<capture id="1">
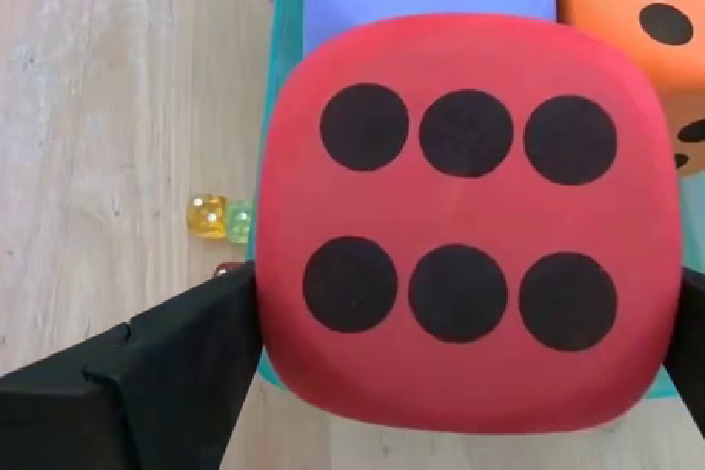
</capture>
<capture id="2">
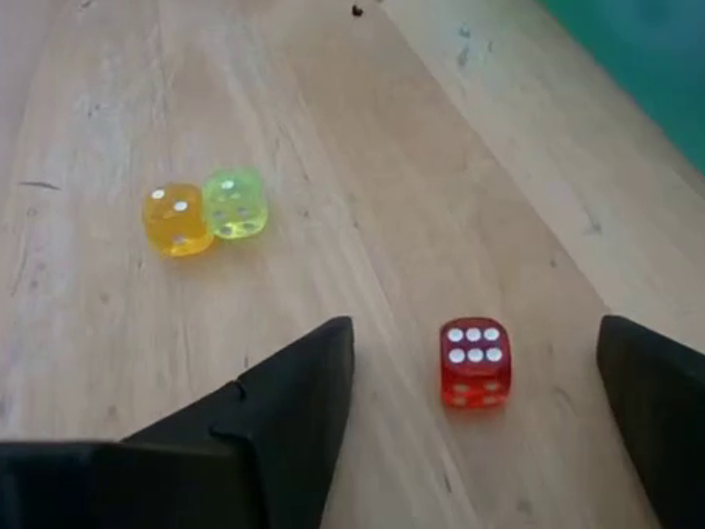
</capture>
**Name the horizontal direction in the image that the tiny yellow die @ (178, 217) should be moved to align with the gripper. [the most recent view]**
right

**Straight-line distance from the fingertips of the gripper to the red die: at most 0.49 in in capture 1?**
no

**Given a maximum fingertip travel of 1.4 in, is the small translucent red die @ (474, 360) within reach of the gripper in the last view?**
yes

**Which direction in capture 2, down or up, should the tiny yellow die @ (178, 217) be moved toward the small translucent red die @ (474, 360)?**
down

